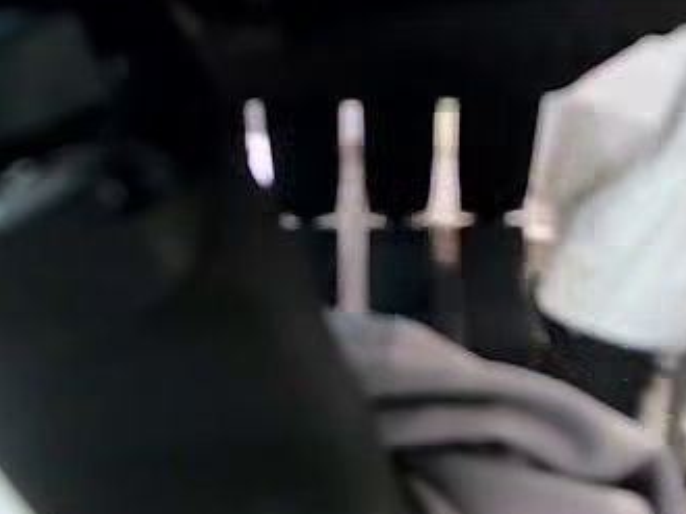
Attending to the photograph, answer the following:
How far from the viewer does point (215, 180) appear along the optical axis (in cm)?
6.3

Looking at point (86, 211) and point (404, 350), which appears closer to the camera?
point (86, 211)

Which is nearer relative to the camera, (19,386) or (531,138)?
(19,386)

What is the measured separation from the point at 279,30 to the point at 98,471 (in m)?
0.05

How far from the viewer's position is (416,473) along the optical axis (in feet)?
0.28

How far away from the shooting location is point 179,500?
0.227 feet

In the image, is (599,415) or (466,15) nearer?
(466,15)

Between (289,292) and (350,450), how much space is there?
0.02m

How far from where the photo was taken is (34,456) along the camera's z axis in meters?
0.07

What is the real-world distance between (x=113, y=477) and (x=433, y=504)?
4.0 cm

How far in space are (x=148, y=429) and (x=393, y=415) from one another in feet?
0.10

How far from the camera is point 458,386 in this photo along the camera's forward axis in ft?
0.28

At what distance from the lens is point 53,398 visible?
0.207 ft

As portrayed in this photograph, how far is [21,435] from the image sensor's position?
2.53 inches

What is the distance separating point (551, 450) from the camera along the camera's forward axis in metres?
0.09

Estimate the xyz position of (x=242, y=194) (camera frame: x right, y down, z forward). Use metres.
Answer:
(-0.010, -0.007, 0.066)

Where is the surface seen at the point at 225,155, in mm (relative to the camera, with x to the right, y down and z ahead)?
(-12, -11, 65)

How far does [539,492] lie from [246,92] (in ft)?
0.21

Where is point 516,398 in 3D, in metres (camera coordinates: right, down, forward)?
(0.025, 0.020, 0.088)

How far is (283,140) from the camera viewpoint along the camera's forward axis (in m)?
0.09
